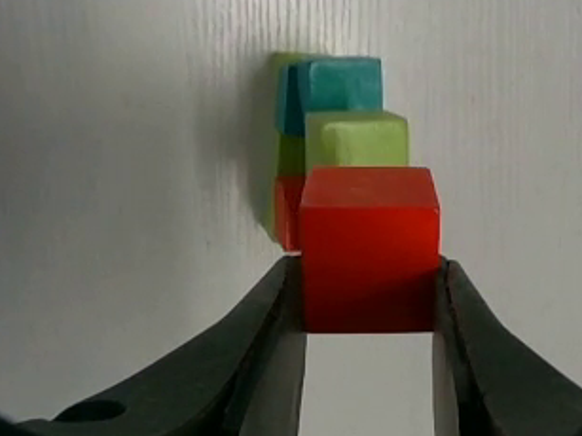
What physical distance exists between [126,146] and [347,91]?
0.348 ft

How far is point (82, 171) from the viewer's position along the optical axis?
30.5cm

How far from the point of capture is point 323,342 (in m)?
0.34

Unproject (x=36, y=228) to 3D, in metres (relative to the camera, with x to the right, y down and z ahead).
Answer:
(-0.098, 0.004, 0.307)

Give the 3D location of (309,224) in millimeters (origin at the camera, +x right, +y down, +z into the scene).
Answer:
(4, 1, 133)

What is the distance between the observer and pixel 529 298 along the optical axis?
35.5 cm

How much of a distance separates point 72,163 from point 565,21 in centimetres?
22.1

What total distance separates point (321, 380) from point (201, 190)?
0.341 ft

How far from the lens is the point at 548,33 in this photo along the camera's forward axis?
32.4 centimetres

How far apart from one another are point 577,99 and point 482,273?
0.09m

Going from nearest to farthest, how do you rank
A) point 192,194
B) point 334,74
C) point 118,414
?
1. point 118,414
2. point 334,74
3. point 192,194

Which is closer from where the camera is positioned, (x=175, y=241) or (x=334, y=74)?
(x=334, y=74)

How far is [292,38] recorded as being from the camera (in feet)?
1.00

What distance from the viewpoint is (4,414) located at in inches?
12.70

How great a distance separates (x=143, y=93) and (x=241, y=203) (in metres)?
0.06

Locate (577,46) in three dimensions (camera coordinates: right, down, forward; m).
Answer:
(0.133, -0.080, 0.328)

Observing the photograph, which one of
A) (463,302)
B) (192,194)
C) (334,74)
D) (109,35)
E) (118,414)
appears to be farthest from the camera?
(192,194)

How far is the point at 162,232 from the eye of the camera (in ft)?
1.04

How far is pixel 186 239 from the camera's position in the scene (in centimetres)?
31.8

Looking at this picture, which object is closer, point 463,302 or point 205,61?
point 463,302

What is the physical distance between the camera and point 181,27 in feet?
0.98

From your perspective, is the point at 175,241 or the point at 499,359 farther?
the point at 175,241

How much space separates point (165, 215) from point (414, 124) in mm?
112
